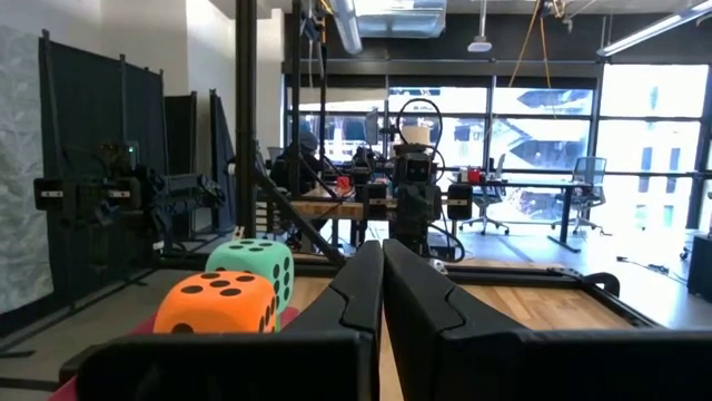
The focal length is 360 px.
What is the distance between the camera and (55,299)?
7.884 ft

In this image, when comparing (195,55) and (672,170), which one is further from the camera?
(672,170)

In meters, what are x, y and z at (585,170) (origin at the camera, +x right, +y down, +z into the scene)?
(2.872, -0.349, 4.447)

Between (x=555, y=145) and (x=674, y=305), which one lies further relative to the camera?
(x=555, y=145)

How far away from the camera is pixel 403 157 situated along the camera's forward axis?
66.1 cm

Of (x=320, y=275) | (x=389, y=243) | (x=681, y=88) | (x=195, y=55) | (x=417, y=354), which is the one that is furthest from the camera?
(x=681, y=88)

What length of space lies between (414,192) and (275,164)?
185.7 centimetres

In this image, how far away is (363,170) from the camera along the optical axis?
1.892 metres

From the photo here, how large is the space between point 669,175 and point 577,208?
3.628 ft

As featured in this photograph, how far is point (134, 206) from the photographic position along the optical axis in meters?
0.779

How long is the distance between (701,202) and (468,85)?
9.857ft

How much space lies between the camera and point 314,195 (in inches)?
81.80

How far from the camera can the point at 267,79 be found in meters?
4.556

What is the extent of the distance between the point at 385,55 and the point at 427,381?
16.609 ft

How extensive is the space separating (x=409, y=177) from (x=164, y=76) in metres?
3.551

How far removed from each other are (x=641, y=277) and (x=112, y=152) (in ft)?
13.171

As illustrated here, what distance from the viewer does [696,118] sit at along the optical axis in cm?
423.9

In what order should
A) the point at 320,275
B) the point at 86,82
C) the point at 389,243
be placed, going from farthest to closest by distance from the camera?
the point at 86,82 → the point at 320,275 → the point at 389,243

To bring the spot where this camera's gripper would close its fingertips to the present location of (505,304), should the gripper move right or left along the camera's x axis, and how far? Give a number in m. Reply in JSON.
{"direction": "right", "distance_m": 0.271}

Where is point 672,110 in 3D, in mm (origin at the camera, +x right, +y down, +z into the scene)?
(3823, -1057, 4294)

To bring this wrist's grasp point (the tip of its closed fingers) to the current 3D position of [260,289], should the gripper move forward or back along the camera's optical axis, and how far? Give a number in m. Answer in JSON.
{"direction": "forward", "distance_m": 0.201}

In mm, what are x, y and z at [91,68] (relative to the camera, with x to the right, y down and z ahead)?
(-1910, -952, 2613)

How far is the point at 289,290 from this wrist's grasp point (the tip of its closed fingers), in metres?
0.368

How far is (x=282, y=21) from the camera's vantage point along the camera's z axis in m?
4.558

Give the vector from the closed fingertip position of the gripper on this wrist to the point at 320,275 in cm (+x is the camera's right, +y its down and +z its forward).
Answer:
(-8.2, 14.9, 68.6)

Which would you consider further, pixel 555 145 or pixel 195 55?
pixel 555 145

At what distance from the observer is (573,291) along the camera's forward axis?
2.464 ft
